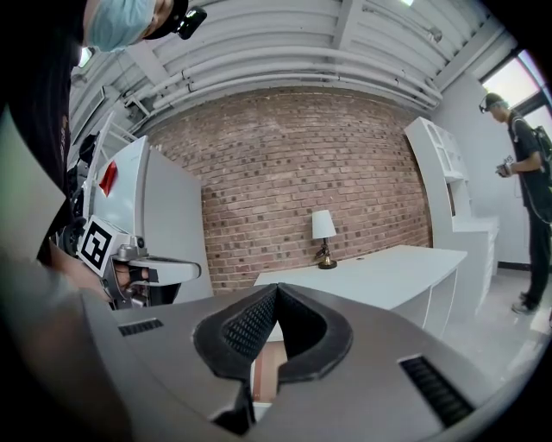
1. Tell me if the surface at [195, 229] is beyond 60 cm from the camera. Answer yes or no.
Yes
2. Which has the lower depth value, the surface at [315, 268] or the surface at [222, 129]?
surface at [315, 268]
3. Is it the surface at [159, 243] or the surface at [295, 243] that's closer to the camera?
surface at [159, 243]
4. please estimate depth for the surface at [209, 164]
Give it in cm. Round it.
102
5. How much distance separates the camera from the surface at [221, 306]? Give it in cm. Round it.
6
